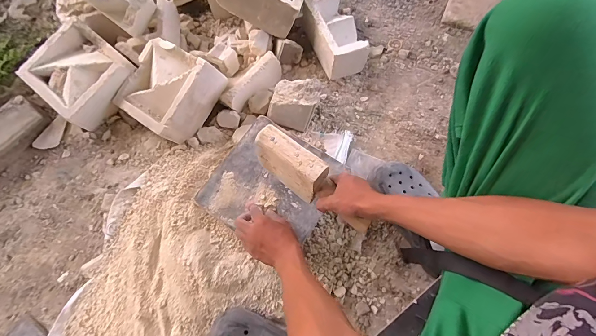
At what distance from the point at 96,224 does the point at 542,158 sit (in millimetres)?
828

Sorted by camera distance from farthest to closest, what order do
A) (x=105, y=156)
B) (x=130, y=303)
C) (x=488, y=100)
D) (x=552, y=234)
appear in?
(x=105, y=156) → (x=130, y=303) → (x=488, y=100) → (x=552, y=234)

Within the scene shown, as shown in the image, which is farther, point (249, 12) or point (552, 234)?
point (249, 12)

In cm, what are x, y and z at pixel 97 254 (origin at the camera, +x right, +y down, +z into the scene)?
(-44.4, 19.1, 68.3)

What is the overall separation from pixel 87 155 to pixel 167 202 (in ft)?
0.950

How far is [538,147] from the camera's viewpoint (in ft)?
1.076

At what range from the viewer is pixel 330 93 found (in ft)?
2.680

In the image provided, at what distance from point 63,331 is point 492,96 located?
2.826ft

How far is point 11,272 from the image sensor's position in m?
0.685

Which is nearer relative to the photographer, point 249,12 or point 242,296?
point 242,296

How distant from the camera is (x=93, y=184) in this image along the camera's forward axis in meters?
0.734

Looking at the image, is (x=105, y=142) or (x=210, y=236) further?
(x=105, y=142)

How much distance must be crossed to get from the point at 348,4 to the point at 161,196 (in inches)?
28.69

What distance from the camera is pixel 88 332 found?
622 millimetres

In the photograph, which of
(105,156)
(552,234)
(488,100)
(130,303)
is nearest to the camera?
(552,234)

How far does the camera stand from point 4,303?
66.1cm

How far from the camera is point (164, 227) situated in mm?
634

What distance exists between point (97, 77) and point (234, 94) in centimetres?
34.0

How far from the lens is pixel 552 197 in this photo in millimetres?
333

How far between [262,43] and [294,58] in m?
0.090

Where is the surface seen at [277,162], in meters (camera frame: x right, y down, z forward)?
(-0.038, -0.010, 0.573)

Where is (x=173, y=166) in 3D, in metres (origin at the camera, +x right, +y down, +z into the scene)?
(-0.286, -0.004, 0.709)

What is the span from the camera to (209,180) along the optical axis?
65.9 centimetres
